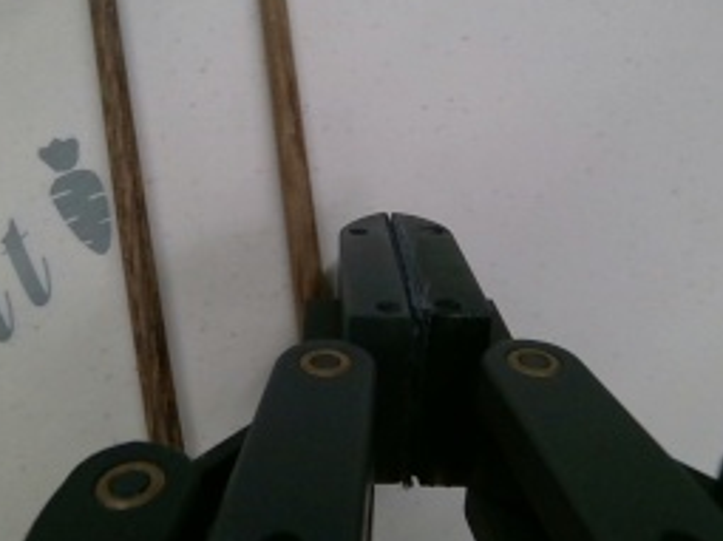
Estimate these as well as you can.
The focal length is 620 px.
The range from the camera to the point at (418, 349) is 0.078 meters.
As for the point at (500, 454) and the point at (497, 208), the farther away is the point at (497, 208).
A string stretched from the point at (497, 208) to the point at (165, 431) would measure 0.075 meters.
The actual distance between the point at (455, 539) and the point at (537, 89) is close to 0.091 meters.
